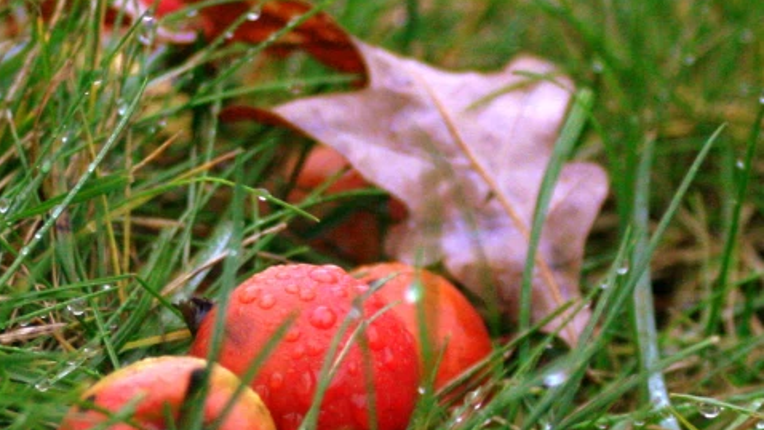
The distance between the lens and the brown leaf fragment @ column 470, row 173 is 35.4 centimetres.
